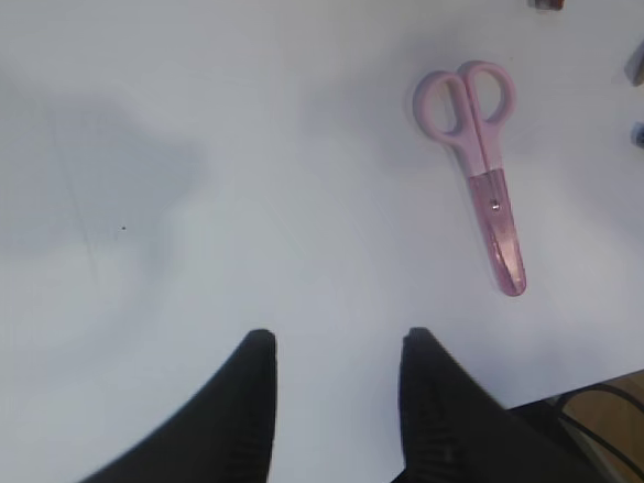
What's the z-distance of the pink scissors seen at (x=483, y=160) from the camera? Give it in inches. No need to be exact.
11 inches.
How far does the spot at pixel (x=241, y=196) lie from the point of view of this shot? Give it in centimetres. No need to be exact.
26 centimetres.
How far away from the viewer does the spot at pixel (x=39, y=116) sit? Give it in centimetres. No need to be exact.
23 centimetres.
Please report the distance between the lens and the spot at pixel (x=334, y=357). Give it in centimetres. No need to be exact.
28 centimetres.
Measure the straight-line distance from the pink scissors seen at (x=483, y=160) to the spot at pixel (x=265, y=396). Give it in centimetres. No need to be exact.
21 centimetres.
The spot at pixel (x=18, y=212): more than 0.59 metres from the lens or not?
No.
